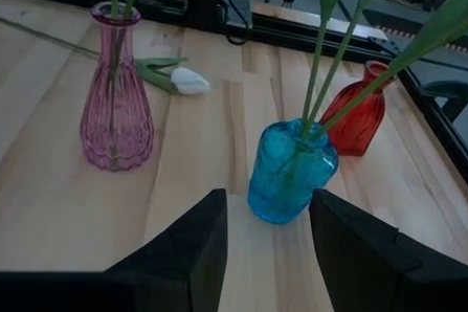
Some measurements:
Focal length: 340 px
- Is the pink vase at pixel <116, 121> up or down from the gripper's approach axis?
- down
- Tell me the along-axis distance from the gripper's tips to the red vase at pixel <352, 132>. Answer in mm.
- about 279 mm
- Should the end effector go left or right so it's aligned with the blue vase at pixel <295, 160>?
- right
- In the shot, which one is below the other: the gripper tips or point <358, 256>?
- point <358, 256>
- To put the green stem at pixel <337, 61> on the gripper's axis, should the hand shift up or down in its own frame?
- up
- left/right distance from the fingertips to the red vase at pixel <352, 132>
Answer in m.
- 0.119 m right
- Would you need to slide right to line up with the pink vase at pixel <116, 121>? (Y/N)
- N
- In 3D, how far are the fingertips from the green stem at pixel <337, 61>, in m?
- about 0.169 m
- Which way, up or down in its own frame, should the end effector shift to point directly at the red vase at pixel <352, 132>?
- down
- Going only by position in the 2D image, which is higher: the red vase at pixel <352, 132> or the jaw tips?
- the red vase at pixel <352, 132>
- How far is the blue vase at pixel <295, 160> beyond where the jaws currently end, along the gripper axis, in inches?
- about 6.1 in
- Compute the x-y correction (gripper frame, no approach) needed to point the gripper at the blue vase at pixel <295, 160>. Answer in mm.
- 33 mm right, 51 mm down
